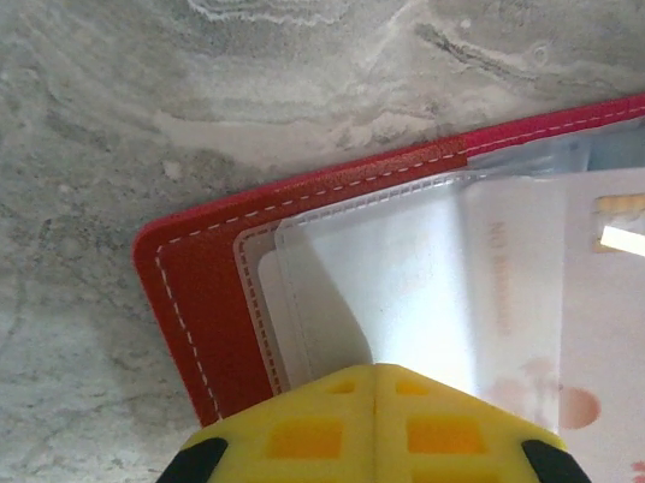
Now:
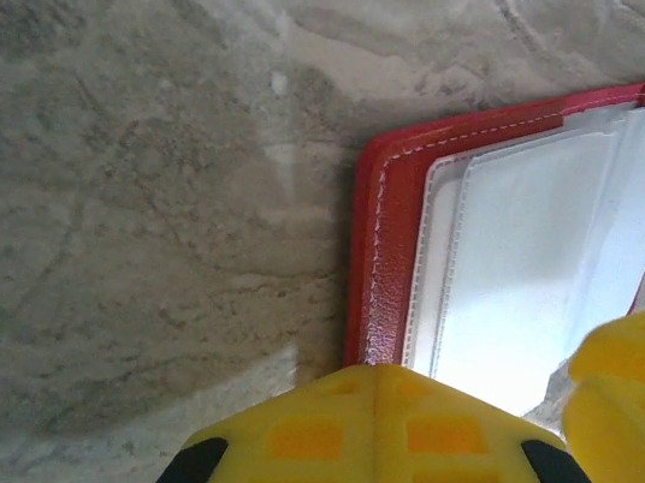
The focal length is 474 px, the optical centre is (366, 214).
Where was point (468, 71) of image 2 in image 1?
[407, 115]
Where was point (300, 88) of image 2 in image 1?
[196, 169]
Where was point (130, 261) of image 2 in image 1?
[76, 322]
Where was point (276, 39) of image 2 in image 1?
[157, 134]
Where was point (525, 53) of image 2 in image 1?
[491, 80]
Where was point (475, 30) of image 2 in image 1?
[404, 73]
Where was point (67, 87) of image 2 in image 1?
out of view
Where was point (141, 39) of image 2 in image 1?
[34, 160]
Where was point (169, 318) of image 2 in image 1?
[124, 365]
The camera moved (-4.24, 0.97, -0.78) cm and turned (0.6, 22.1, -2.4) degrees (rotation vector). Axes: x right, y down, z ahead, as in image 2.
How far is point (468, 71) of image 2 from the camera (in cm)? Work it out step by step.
In image 1: (407, 115)
Lens distortion: small
Corrected for the turn = (407, 115) rotated by (-0.6, -22.1, 2.4) degrees = (224, 114)
Shift in x = 224 - 468 = -244 px
Pixels from centre = 224 - 366 = -142 px
Depth = (focal length × move right - pixels from centre × move ahead) / shift = (474 × (-4.24) - (-142) × (-0.78)) / (-244) = (-2009.76 - 110.76) / (-244) = -2120.52 / (-244) = 8.7 cm
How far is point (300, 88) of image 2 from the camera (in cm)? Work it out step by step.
In image 1: (196, 169)
Lens distortion: small
Corrected for the turn = (196, 169) rotated by (-0.6, -22.1, 2.4) degrees = (-55, 149)
Shift in x = -55 - 300 = -355 px
Pixels from centre = -55 - 366 = -421 px
Depth = (focal length × move right - pixels from centre × move ahead) / shift = (474 × (-4.24) - (-421) × (-0.78)) / (-355) = (-2009.76 - 328.38) / (-355) = -2338.14 / (-355) = 6.6 cm
